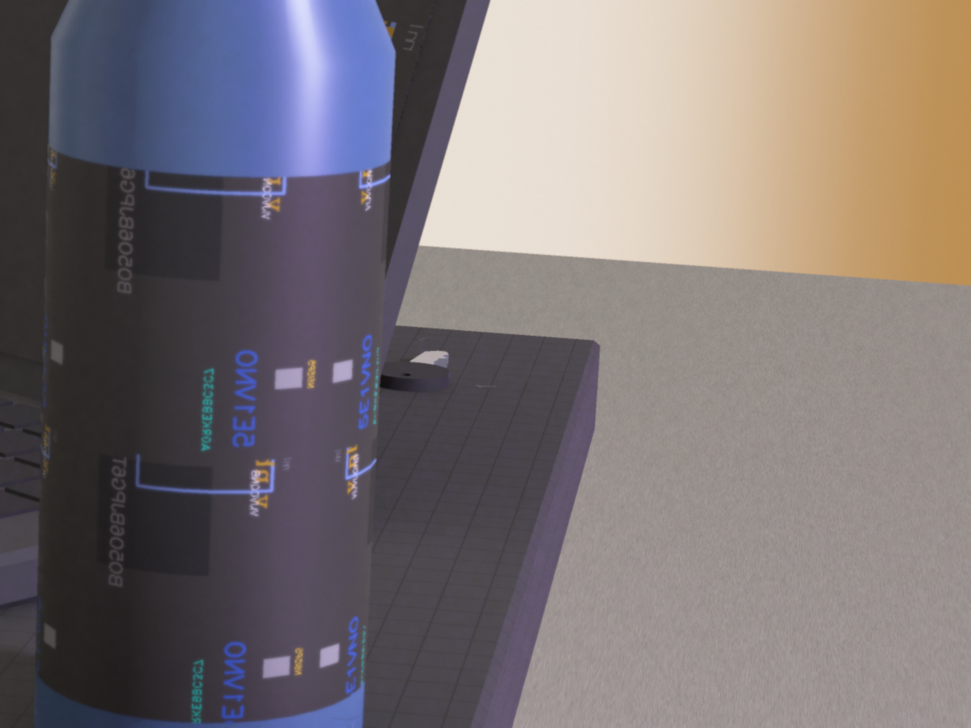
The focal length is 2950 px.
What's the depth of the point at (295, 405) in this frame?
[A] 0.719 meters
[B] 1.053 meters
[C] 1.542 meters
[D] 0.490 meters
[D]
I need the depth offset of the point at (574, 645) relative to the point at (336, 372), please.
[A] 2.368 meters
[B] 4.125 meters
[A]
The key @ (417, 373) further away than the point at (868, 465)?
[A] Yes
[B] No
[B]
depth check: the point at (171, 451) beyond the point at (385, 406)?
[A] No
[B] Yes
[A]
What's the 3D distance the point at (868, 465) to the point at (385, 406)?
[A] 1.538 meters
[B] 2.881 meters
[B]
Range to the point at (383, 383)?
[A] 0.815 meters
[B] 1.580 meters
[A]
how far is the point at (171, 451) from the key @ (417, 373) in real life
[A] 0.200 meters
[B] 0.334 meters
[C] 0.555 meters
[B]
